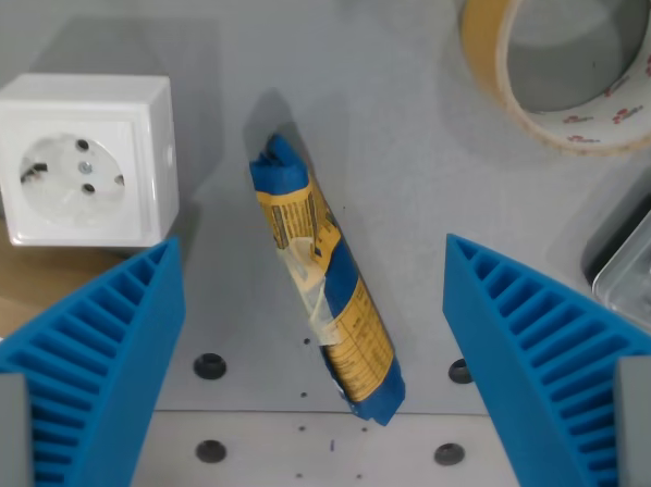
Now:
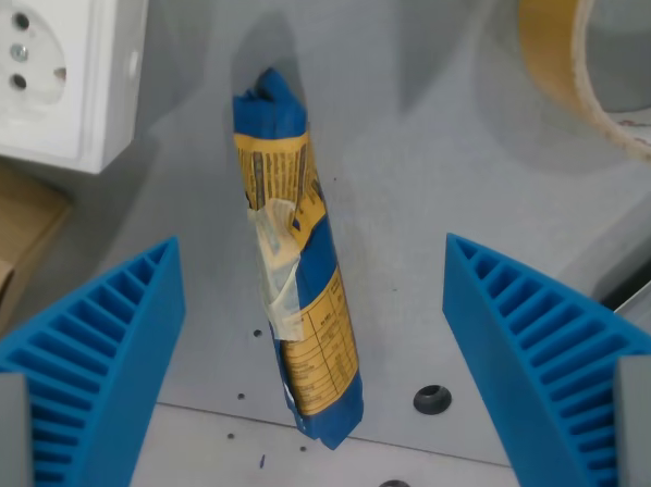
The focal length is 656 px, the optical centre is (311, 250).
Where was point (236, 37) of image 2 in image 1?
[244, 115]
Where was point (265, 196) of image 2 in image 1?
[287, 237]
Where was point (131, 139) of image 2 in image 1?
[178, 211]
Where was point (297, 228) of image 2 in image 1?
[319, 255]
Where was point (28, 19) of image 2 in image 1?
[87, 142]
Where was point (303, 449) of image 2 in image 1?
[364, 430]
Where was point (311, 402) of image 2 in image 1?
[358, 390]
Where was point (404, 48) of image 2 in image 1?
[377, 96]
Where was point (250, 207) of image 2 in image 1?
[278, 247]
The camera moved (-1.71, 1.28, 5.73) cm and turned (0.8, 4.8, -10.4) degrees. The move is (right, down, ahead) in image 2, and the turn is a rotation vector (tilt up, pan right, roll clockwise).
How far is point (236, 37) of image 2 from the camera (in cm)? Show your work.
Match in image 1: (244, 115)
Lens distortion: small
Corrected for the turn = (244, 115) rotated by (-0.8, -4.8, 10.4) degrees = (213, 108)
Disparity in y = 108 - 37 = 71 px
Pixels from centre = 108 - 250 = -142 px
Depth = (focal length * move down - pixels from centre * move ahead) / disparity = (656 * 1.28 - (-142) * 5.73) / 71 = (839.68 - (-813.66)) / 71 = 1653.34 / 71 = 23.3 cm
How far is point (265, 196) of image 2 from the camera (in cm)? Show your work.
Match in image 1: (287, 237)
Lens distortion: small
Corrected for the turn = (287, 237) rotated by (-0.8, -4.8, 10.4) degrees = (234, 237)
Disparity in y = 237 - 196 = 41 px
Pixels from centre = 237 - 250 = -13 px
Depth = (focal length * move down - pixels from centre * move ahead) / disparity = (656 * 1.28 - (-13) * 5.73) / 41 = (839.68 - (-74.49)) / 41 = 914.17 / 41 = 22.3 cm
